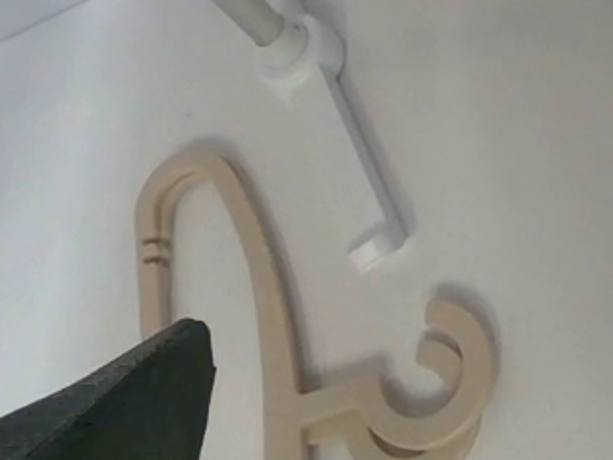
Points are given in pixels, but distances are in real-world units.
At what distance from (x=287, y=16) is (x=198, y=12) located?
0.443 ft

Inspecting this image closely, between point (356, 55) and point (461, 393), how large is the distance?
0.255 meters

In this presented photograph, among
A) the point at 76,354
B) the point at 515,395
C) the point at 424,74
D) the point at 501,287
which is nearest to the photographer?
the point at 515,395

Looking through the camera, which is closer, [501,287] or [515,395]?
[515,395]

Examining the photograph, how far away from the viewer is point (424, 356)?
0.442m

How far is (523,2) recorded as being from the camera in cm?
50.0

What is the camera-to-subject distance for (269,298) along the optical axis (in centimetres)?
51.7

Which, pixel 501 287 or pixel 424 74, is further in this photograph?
pixel 424 74

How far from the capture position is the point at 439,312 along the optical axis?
441mm

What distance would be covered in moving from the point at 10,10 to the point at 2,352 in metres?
0.342

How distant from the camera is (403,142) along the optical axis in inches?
20.10

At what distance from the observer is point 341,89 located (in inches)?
22.04

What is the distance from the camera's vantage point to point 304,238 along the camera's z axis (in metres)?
0.526

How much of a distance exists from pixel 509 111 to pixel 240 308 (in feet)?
0.677

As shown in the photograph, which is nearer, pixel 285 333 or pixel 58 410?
pixel 58 410

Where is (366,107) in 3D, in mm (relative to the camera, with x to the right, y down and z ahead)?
(40, -79, 541)

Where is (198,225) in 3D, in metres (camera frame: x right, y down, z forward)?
(-0.071, -0.003, 0.589)

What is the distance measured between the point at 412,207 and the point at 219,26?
265 mm

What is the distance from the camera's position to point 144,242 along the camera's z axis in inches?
23.80

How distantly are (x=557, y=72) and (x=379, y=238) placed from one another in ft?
0.459

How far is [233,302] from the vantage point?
54.0 cm

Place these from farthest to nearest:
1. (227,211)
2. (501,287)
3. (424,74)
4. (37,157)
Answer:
(37,157) → (227,211) → (424,74) → (501,287)

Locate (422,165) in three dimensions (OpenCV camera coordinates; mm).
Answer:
(70, -39, 495)
